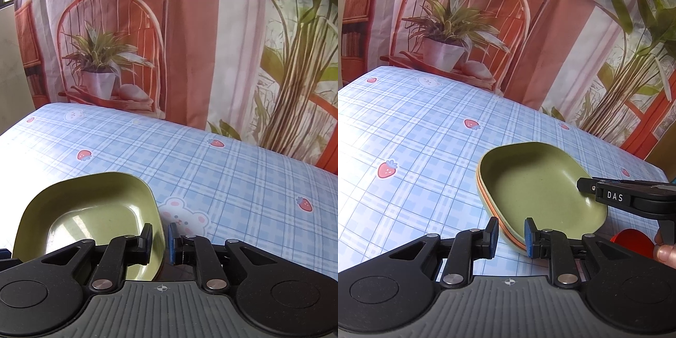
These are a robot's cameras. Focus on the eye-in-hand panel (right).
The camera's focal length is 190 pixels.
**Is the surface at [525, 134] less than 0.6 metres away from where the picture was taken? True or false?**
true

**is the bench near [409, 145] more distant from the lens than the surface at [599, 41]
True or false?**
false

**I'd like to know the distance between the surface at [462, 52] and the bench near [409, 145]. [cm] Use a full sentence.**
The bench near [409, 145] lies at a distance from the surface at [462, 52] of about 36.6 centimetres.

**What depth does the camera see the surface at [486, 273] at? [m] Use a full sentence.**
Relative to the camera, the surface at [486, 273] sits at a depth of 0.177 metres.

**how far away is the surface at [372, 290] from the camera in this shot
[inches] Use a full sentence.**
The z-distance from the camera to the surface at [372, 290] is 1.7 inches.

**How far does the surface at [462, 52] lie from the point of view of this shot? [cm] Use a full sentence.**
The surface at [462, 52] sits 47.0 centimetres from the camera.

